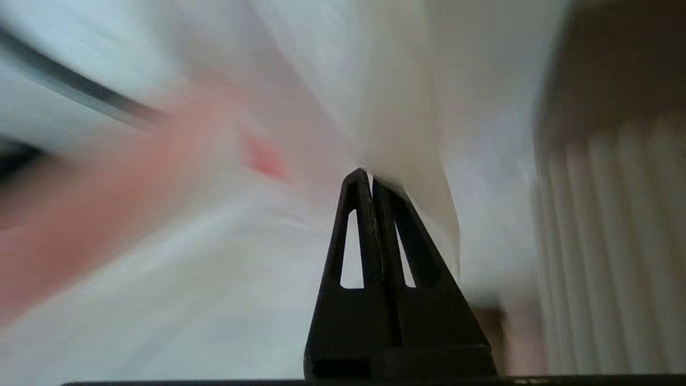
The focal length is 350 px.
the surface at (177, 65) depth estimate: 302 mm
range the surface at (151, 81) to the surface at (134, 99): 39 mm
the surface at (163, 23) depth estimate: 263 mm
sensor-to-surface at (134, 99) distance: 342 mm
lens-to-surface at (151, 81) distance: 320 mm
